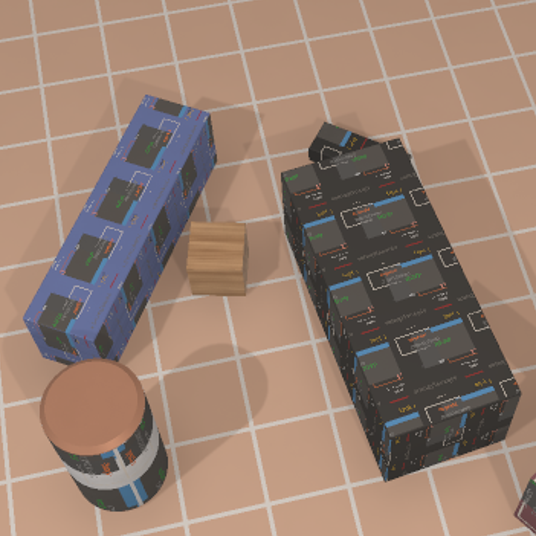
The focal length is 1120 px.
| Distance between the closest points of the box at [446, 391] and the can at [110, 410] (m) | 0.141 |
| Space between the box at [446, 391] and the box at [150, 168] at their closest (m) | 0.079 |
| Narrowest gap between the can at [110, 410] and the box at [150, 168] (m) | 0.039 |
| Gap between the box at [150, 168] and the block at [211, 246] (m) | 0.017 |
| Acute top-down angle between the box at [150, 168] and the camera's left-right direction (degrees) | 69 |
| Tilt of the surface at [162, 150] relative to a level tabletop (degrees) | 0 |
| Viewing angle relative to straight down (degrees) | 30 |
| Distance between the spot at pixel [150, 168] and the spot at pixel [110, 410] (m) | 0.228 |
